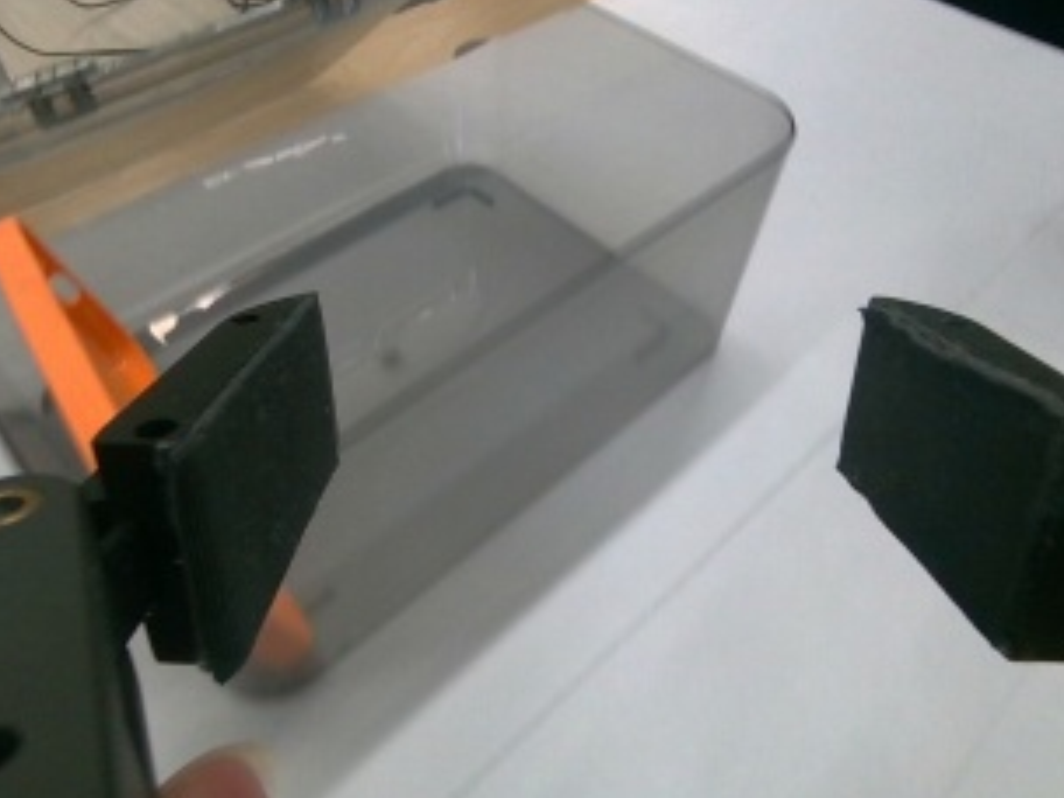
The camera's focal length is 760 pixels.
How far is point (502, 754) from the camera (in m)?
0.211
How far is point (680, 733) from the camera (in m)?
0.217
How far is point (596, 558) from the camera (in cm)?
24.9
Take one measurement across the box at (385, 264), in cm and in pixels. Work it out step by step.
True size ≈ 19.5 cm
Edges: (202, 40), (559, 476)
Size in pixels = √((559 − 202)² + (476 − 40)²) = 564 px
